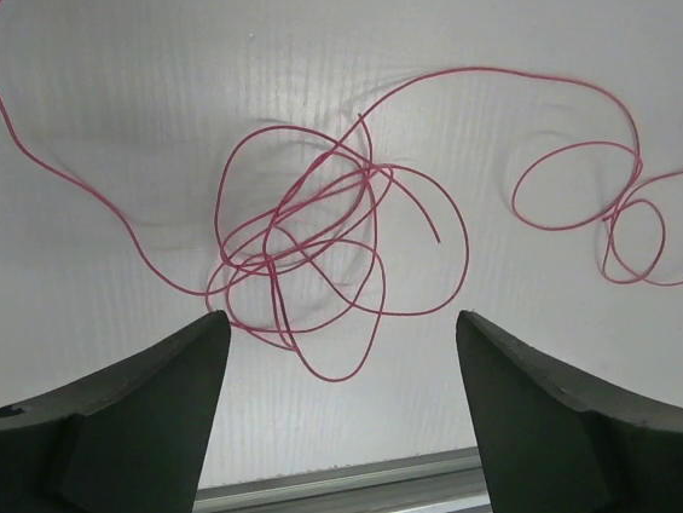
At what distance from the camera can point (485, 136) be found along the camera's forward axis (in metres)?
0.217

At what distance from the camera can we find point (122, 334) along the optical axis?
0.196 meters

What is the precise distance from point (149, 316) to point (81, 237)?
4.2 cm

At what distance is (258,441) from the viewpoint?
0.235 meters

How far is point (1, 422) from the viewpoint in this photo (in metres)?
0.063

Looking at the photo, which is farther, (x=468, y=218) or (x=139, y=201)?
(x=468, y=218)

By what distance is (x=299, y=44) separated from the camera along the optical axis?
18.1 centimetres

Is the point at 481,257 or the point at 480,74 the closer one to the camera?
the point at 480,74

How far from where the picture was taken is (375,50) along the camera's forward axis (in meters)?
0.190

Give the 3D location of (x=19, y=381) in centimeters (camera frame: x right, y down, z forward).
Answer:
(-13.5, 5.2, 19.0)

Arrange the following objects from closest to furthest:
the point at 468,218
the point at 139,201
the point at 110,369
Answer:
the point at 110,369 < the point at 139,201 < the point at 468,218

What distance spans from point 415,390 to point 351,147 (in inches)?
5.35

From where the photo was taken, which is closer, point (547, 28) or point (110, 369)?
point (110, 369)

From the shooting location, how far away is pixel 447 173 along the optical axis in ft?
0.712

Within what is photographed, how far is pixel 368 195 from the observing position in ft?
0.686

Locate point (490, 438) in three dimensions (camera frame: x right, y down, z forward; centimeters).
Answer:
(3.6, 4.5, 11.3)

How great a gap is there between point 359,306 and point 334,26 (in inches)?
4.81

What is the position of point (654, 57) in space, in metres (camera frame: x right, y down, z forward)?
(0.152, -0.097, 0.228)

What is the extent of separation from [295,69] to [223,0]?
34 millimetres

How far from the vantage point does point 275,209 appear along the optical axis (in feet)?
0.652

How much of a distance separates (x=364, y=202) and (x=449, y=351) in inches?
3.88

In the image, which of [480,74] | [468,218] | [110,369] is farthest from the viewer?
[468,218]

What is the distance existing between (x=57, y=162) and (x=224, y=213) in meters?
0.062
